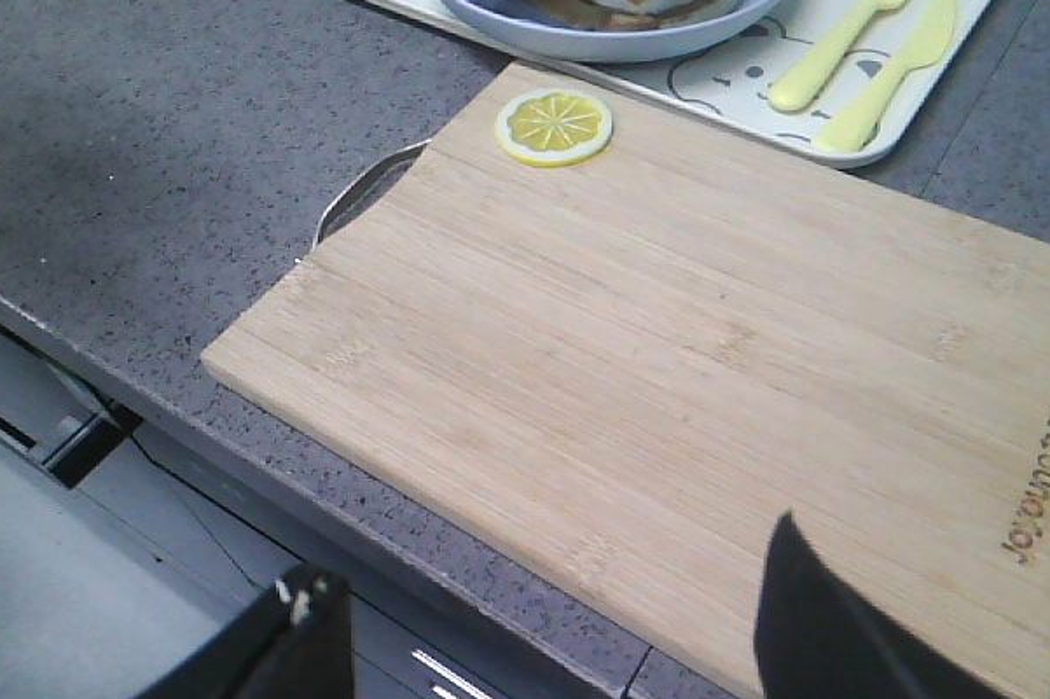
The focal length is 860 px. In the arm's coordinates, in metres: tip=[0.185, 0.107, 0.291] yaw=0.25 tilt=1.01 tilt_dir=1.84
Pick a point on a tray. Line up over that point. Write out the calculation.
Tray: pixel (822, 117)
Where the gripper would land: below the picture
Gap right in the picture ≈ 0.139 m
Gap up in the picture ≈ 0.334 m
Picture right, in the arm's axes = (cos(yaw), sin(yaw)) = (cos(0.25), sin(0.25)) = (0.969, 0.247)
Picture up, in the arm's axes = (-sin(yaw), cos(yaw)) = (-0.247, 0.969)
Move = gap right · picture right + gap up · picture up = 0.139 · (0.969, 0.247) + 0.334 · (-0.247, 0.969) = (0.052, 0.358) m
New position = tip + move = (0.185, 0.107) + (0.052, 0.358) = (0.237, 0.465) m
Length of the move = √(0.052² + 0.358²) = 0.362 m
Already lined up (within 0.02 m)? 0.362 ≥ 0.02, so no
